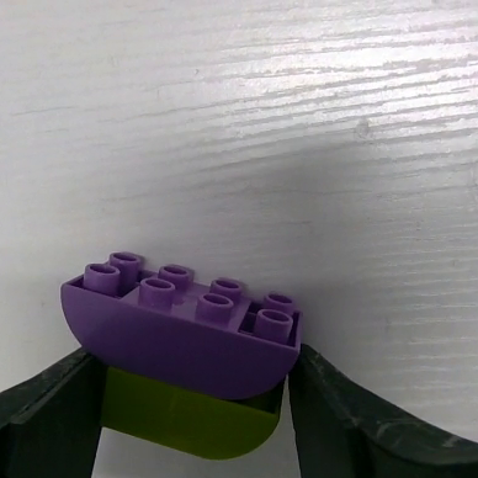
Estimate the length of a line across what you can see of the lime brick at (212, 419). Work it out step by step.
Real size ≈ 4.8 cm
Edges: (102, 405), (274, 427)
Size in the image = √((274 - 102)² + (427 - 405)²) = 173 px
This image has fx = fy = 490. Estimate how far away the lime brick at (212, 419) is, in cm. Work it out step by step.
Depth = focal length × real size / size in the image = 490 × 4.8 / 173 = 13.6 cm
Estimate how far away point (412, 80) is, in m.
0.121
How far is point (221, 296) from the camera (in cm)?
12.9
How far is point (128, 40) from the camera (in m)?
0.131
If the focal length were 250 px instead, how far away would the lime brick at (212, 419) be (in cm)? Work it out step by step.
Depth = focal length × real size / size in the image = 250 × 4.8 / 173 = 6.9 cm
